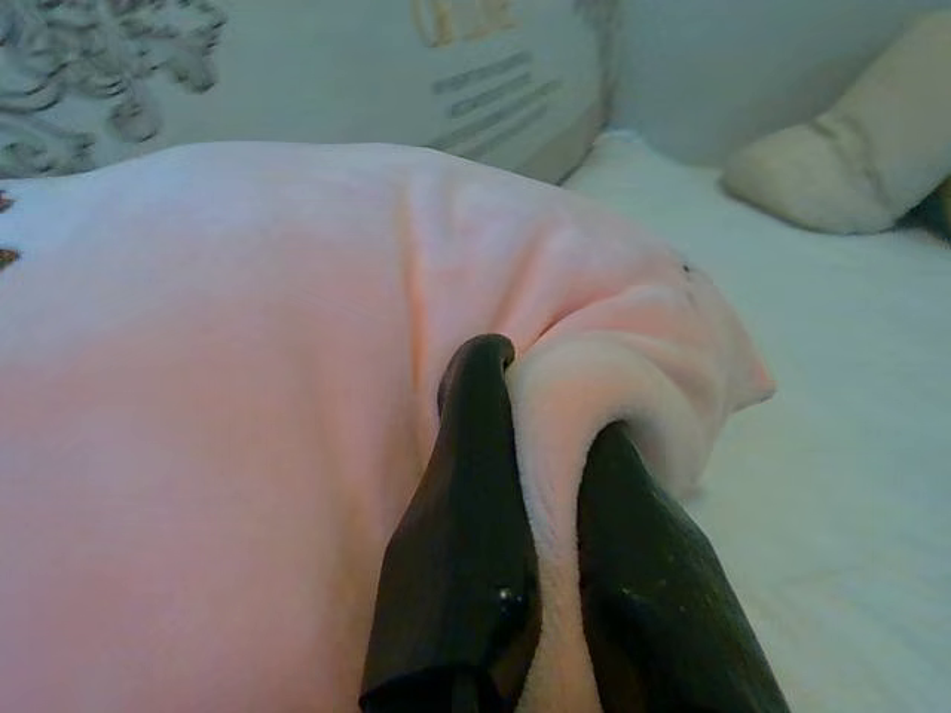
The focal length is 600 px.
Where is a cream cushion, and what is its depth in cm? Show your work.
Position in the image: (846, 140)
Opposite edges: (837, 99), (914, 205)
Apparent size = √((914 - 837)² + (205 - 99)²) = 131 px
True size ≈ 17.6 cm
Depth = focal length · true size / apparent size = 600 · 17.6 / 131 = 80.6 cm
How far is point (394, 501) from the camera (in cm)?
7.8
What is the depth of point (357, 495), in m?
0.08
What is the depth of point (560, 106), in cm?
82.9
